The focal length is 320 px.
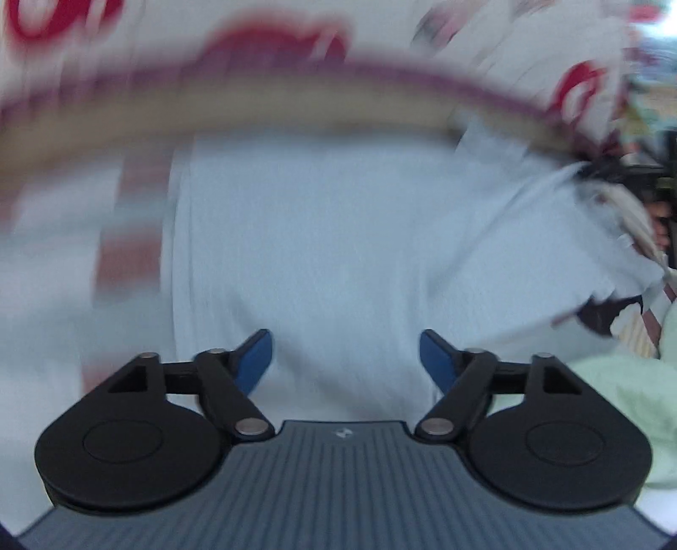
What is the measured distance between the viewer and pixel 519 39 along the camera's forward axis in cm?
38.2

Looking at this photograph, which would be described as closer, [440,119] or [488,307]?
[488,307]

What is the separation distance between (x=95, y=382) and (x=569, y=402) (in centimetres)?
24.3

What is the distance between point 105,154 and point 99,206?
109 mm

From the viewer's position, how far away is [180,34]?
0.844 feet

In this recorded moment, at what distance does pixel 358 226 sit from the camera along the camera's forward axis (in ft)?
1.051

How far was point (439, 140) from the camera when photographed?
51.1 cm

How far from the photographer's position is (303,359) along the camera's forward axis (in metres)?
0.207

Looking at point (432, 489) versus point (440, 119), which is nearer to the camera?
point (432, 489)

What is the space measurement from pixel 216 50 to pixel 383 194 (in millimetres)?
274

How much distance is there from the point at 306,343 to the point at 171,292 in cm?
11.2

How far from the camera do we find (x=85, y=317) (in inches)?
6.89

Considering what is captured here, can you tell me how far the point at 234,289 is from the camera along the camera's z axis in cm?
23.1

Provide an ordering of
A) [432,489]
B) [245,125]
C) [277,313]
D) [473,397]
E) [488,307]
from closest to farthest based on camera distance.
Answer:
[432,489] → [473,397] → [277,313] → [488,307] → [245,125]

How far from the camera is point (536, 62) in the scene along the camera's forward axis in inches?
16.50

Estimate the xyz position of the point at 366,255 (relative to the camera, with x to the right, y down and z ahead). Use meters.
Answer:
(0.023, -0.008, 0.293)

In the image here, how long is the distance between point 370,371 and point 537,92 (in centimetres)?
60.7

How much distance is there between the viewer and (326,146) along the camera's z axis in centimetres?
42.4

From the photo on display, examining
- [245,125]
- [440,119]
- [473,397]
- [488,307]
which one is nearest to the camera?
[473,397]

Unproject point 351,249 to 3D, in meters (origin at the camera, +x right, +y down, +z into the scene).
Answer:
(0.009, -0.013, 0.294)

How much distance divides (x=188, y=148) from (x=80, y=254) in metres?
0.197

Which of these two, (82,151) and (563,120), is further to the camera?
(563,120)

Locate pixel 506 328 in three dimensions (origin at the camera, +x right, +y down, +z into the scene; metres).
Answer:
(0.158, 0.062, 0.270)
